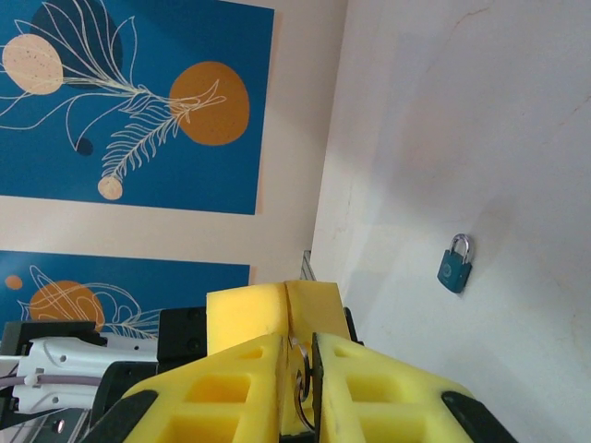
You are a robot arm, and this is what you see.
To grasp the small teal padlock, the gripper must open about 21 mm.
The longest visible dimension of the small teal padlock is 42 mm.
